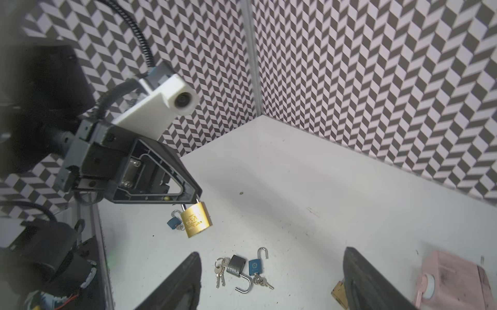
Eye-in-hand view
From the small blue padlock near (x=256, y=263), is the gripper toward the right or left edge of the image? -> right
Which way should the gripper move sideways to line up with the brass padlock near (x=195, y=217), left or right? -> left
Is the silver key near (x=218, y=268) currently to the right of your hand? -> no
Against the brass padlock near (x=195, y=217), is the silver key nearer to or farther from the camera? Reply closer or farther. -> farther
